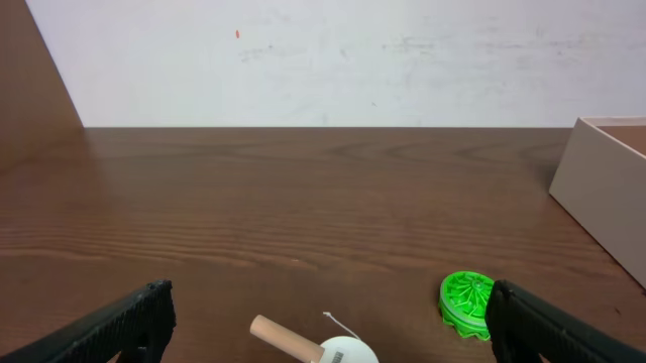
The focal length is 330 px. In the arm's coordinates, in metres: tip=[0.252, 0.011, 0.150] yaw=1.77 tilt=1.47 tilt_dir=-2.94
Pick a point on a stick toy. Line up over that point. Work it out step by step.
Stick toy: at (314, 347)
Where the gripper would land: below the image
Gap right in the image ≈ -0.010 m
Gap up in the image ≈ 0.077 m
Image right, in the arm's axes = (cos(yaw), sin(yaw)) = (cos(1.77), sin(1.77)) = (-0.198, 0.980)
Image up, in the arm's axes = (-sin(yaw), cos(yaw)) = (-0.980, -0.198)
Move = gap right * image right + gap up * image up = -0.010 * (-0.198, 0.980) + 0.077 * (-0.980, -0.198) = (-0.073, -0.025) m
Goal = tip + move = (0.252, 0.011) + (-0.073, -0.025) = (0.179, -0.014) m
Length of the move = sqrt((-0.073)^2 + (-0.025)^2) = 0.077 m
Lined up already (within 0.02 m)? 0.077 >= 0.02, so no
